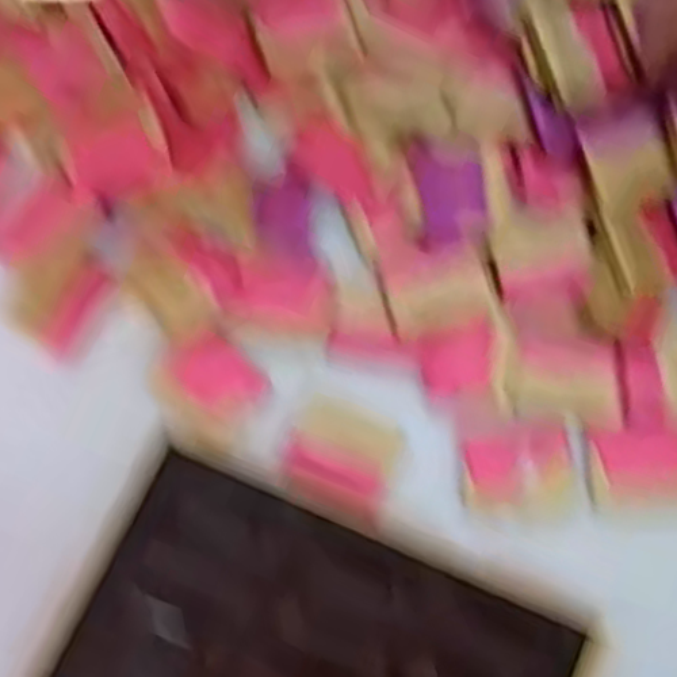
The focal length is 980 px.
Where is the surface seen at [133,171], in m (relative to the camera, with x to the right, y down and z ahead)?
(-0.080, -0.064, 0.395)

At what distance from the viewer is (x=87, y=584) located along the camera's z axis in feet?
1.034

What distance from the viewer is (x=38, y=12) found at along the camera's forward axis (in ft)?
1.382

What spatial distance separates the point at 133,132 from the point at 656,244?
8.13 inches

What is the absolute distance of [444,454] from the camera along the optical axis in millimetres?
354

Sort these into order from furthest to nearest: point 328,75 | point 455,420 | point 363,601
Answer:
1. point 328,75
2. point 455,420
3. point 363,601

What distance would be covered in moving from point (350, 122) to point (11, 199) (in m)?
0.138

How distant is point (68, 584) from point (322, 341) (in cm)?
13.0

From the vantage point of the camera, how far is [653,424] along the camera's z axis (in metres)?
0.357

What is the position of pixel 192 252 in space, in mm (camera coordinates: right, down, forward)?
(-56, -33, 388)

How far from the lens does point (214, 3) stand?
418 mm

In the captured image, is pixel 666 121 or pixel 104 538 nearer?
pixel 104 538

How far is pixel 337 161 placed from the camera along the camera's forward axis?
400mm

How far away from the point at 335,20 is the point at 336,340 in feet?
0.445

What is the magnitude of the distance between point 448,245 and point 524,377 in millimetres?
58

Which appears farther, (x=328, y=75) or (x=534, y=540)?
(x=328, y=75)

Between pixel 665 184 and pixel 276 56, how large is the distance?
0.162 meters

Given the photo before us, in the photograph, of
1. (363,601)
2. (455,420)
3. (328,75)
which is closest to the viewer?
(363,601)

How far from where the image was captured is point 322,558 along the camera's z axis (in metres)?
0.325

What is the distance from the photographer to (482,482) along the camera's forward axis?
34.8 centimetres

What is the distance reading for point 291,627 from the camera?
317 mm

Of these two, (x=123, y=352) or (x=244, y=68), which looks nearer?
(x=123, y=352)

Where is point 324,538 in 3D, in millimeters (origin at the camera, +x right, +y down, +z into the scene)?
(-5, 68, 328)
